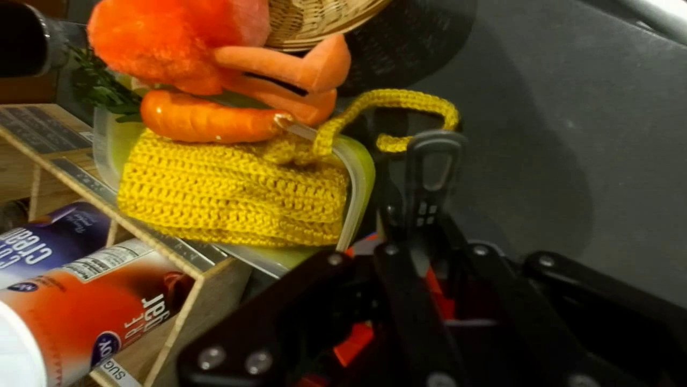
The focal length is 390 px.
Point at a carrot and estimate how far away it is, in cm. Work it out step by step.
Location: (187, 119)
Edges: (211, 142), (218, 103)
Size in the image = √((218 − 211)² + (142 − 103)²) = 40 px
Actual size ≈ 2.6 cm
Depth = focal length × actual size ÷ size in the image = 390 × 2.6 ÷ 40 = 25.4 cm
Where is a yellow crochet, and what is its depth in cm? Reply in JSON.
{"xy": [256, 194], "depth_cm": 28.6}
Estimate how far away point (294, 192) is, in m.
0.279
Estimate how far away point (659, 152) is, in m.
0.248
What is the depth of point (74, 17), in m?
0.413
